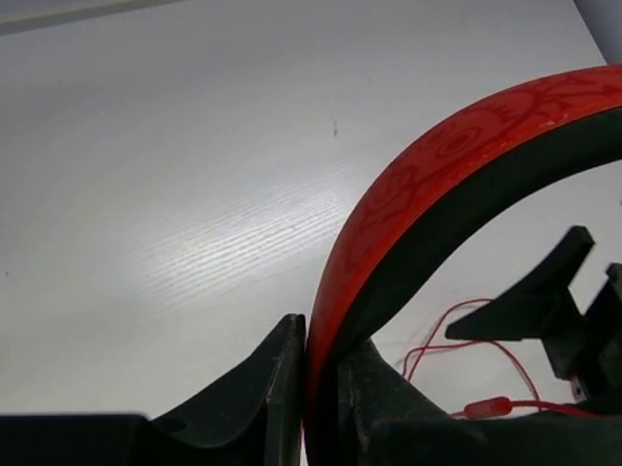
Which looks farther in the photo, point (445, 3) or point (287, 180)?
point (445, 3)

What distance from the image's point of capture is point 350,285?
0.337ft

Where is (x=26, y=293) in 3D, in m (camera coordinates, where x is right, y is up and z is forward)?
(-0.244, -0.053, 0.464)

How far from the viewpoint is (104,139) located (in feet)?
1.71

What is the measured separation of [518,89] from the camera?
0.10m

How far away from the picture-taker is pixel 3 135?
496mm

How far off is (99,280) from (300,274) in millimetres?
188

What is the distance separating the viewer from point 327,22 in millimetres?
635

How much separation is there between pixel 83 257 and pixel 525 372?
47.9cm

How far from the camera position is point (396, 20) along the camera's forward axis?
66.6 centimetres

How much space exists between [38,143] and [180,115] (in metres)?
0.13

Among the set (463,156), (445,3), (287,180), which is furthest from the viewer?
(445,3)

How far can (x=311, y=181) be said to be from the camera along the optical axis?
0.57 metres

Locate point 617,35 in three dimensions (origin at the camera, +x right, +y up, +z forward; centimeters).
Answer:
(43.9, 28.3, 74.7)

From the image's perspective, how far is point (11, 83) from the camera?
512mm

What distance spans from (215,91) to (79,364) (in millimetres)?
300

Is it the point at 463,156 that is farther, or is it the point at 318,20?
the point at 318,20

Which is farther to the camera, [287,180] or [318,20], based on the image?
[318,20]

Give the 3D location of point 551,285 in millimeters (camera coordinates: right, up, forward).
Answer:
(171, -37, 365)

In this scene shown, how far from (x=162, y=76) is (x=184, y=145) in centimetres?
7.7

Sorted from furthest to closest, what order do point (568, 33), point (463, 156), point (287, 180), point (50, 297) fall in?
point (568, 33), point (287, 180), point (50, 297), point (463, 156)

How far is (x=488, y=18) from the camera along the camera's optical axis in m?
0.71

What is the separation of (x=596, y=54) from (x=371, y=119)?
0.40 meters
